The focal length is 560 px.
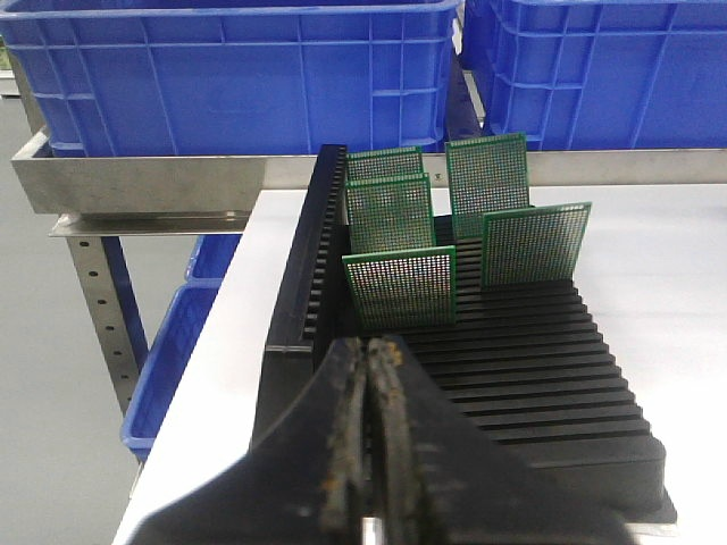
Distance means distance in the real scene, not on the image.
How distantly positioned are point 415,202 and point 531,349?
12.6cm

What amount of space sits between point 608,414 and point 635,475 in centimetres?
3.0

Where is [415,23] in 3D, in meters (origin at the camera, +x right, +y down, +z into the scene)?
(0.045, -0.198, 0.495)

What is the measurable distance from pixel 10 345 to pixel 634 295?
1611mm

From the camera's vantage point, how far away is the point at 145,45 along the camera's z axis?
506 mm

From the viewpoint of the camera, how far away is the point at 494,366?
0.312 metres

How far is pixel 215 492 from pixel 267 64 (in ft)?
1.655

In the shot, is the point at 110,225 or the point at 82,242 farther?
the point at 82,242

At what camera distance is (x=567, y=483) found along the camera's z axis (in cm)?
25.7

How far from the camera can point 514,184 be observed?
1.398 ft

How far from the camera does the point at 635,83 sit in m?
0.531

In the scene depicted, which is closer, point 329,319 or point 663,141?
point 329,319

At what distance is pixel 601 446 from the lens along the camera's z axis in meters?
0.258

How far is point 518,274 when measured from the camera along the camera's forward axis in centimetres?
37.0

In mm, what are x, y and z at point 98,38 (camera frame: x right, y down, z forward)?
(-238, -187, 503)

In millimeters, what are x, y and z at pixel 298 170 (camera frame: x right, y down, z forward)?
(-69, -80, 583)

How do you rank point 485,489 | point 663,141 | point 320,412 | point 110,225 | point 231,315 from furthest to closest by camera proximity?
point 110,225
point 663,141
point 231,315
point 320,412
point 485,489

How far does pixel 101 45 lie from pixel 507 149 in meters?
0.372

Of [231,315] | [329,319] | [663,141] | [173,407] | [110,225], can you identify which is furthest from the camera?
[110,225]

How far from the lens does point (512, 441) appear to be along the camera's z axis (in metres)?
0.270

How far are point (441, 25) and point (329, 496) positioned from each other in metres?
0.496

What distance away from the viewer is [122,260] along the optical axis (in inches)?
33.47

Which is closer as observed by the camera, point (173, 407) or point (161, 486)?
point (161, 486)
